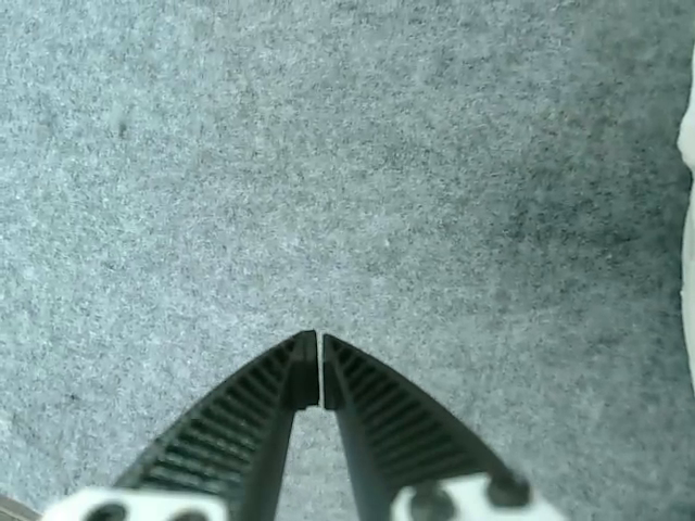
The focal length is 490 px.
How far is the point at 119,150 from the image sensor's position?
0.279 m

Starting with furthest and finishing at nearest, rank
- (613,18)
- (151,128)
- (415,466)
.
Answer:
(151,128)
(613,18)
(415,466)

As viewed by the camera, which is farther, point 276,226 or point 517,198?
point 276,226

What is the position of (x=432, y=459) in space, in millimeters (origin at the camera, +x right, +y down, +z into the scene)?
(15, 35, 86)

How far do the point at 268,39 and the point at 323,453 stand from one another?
0.216 metres

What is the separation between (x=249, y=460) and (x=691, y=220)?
210 mm

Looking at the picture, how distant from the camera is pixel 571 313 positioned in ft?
0.730

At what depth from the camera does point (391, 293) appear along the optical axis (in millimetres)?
242

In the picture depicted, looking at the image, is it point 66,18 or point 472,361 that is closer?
point 472,361

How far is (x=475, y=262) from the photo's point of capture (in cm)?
23.2

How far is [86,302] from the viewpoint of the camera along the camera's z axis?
0.935ft

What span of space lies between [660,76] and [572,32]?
4.2 cm

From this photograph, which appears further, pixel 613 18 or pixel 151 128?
pixel 151 128

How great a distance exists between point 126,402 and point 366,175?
186 mm

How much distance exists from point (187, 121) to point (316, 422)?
175 mm

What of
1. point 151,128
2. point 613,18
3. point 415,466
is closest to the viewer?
point 415,466

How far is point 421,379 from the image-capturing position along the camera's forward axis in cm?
23.9

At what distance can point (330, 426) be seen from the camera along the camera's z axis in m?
0.250

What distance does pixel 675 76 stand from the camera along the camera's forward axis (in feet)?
0.693

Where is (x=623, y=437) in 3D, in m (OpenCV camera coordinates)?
(0.123, 0.078, 0.218)

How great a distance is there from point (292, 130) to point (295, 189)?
0.030 m

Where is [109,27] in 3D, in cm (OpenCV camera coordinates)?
(-13.4, -13.2, 27.9)

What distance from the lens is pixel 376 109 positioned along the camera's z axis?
0.796ft
